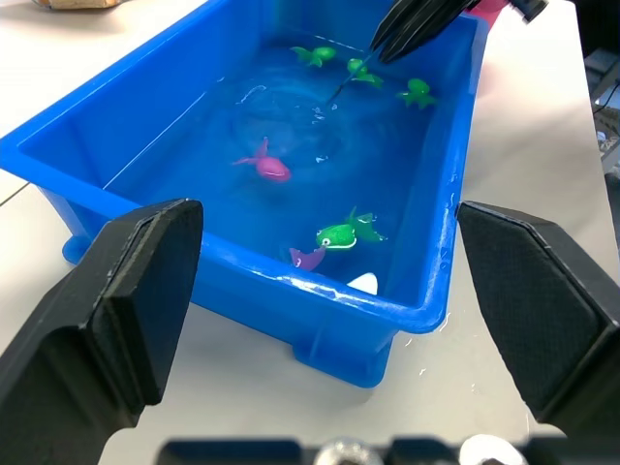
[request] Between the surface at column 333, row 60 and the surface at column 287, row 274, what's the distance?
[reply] approximately 0.270 meters
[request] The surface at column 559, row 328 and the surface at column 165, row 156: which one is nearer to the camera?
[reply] the surface at column 559, row 328
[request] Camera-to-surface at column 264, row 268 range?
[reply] approximately 0.139 meters
